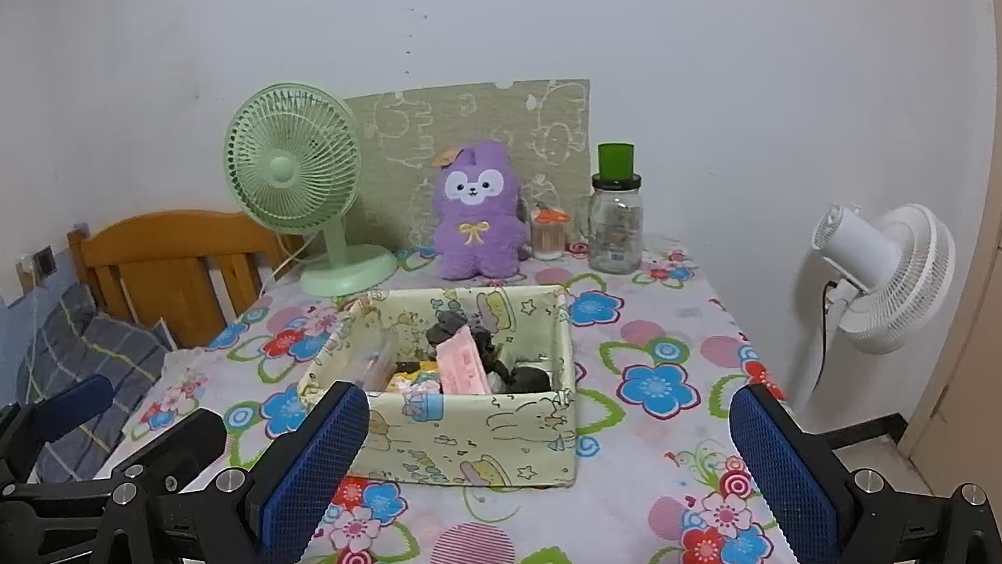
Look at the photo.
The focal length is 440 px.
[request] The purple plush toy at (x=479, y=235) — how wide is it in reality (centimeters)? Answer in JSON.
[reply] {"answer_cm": 12.5}
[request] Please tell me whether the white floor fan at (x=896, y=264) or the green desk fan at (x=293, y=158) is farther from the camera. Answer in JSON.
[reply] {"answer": "white floor fan"}
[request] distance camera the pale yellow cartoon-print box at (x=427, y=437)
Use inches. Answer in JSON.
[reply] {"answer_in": 10.7}
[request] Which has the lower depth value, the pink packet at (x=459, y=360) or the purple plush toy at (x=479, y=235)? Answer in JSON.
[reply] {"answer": "pink packet"}
